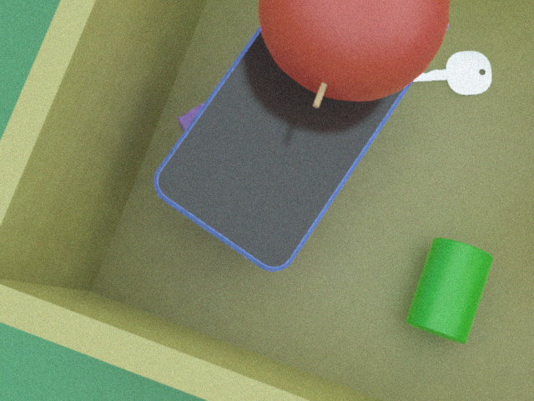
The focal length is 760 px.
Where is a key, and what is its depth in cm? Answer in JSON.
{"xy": [463, 73], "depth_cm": 43.2}
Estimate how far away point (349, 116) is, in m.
0.352
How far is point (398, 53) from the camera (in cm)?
28.8
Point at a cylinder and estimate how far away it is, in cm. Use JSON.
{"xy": [450, 289], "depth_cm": 38.5}
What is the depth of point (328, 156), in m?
0.349
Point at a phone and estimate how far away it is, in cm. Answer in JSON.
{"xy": [267, 158], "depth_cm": 34.6}
